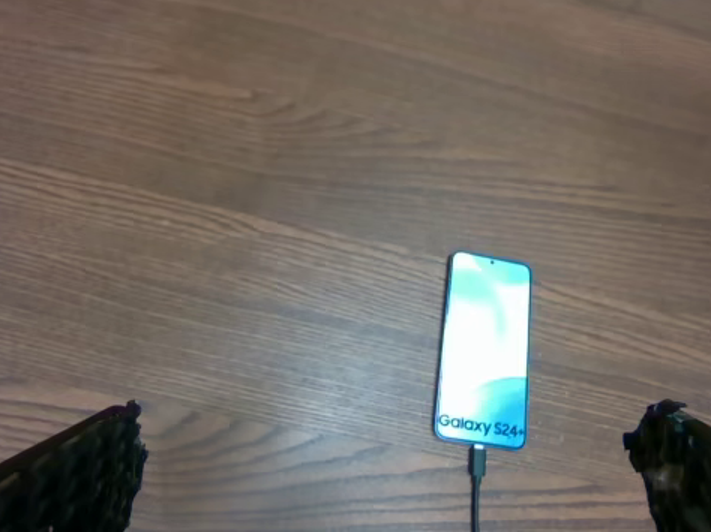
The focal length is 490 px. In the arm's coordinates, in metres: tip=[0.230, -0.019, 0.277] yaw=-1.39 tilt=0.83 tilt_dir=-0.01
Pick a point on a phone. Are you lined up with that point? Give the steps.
Phone: at (485, 342)
Where the gripper would land if it went straight down: (291, 438)
Offset right in the image ≈ 0.154 m
Offset up in the image ≈ 0.077 m
Image right, in the arm's axes = (cos(yaw), sin(yaw)) = (cos(-1.39), sin(-1.39)) = (0.180, -0.984)
Image up, in the arm's axes = (-sin(yaw), cos(yaw)) = (0.984, 0.180)
Move = offset right · image right + offset up · image up = 0.154 · (0.180, -0.984) + 0.077 · (0.984, 0.180) = (0.103, -0.138) m
Goal = tip + move = (0.230, -0.019) + (0.103, -0.138) = (0.333, -0.157) m
Length of the move = √(0.103² + (-0.138)²) = 0.172 m
Lined up (within 0.02 m)? 0.172 ≥ 0.02, so no
